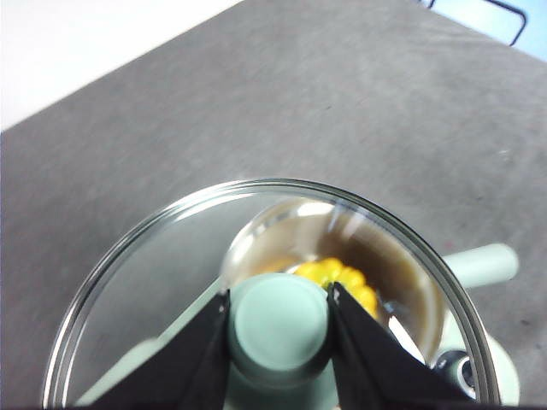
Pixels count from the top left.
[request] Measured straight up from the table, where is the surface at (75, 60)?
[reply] It's 4.1 cm up.
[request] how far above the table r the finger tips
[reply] The tips are 27.2 cm up.
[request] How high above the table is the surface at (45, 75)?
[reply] It's 4.2 cm up.
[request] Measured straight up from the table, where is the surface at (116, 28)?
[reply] Its height is 5.6 cm.
